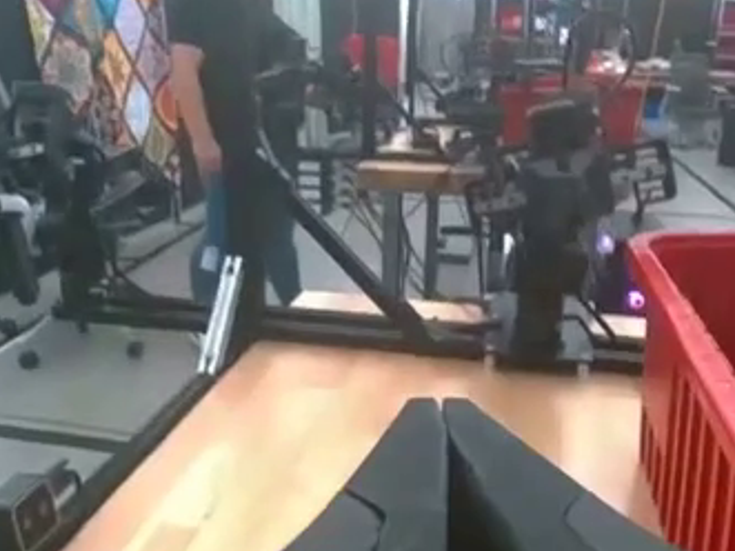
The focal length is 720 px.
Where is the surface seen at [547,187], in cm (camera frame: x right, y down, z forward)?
(16.2, -7.8, 65.4)

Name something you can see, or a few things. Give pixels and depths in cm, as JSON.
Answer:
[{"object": "person", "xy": [225, 103], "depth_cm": 84.6}]

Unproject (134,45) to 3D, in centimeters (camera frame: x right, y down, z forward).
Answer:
(-118.1, -116.1, 375.5)

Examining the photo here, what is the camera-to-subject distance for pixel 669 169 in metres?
0.665

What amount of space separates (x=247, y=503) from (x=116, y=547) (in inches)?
4.27

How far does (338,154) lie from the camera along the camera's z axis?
7.688 ft

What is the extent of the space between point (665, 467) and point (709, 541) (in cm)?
12.9

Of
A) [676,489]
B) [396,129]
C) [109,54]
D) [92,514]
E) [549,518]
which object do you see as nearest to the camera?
[549,518]

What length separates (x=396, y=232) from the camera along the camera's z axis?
2347mm

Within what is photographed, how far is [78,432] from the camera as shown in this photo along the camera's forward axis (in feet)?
7.619

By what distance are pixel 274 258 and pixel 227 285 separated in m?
0.111

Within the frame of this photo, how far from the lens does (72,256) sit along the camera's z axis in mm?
958

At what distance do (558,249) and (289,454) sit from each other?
0.366 meters

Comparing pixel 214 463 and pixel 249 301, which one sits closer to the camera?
pixel 214 463

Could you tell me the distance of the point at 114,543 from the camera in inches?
21.64

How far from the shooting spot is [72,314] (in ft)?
3.218

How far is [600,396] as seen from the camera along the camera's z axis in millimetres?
779

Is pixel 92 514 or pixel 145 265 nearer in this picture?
pixel 92 514
